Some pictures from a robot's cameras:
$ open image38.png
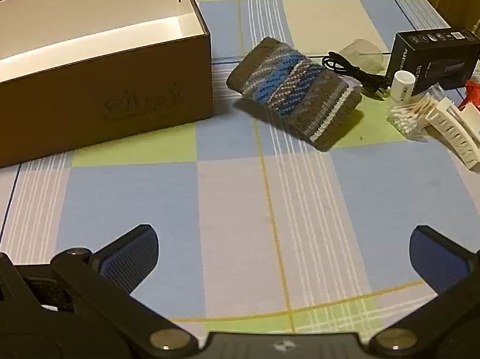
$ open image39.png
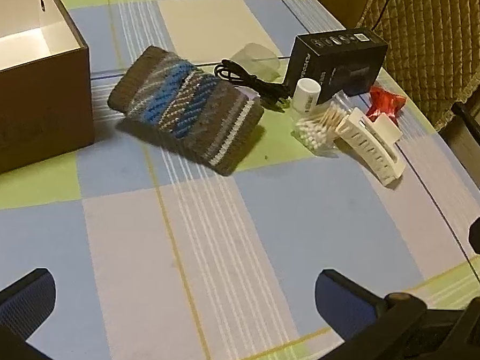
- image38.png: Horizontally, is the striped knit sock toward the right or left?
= right
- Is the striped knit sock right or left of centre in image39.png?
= left
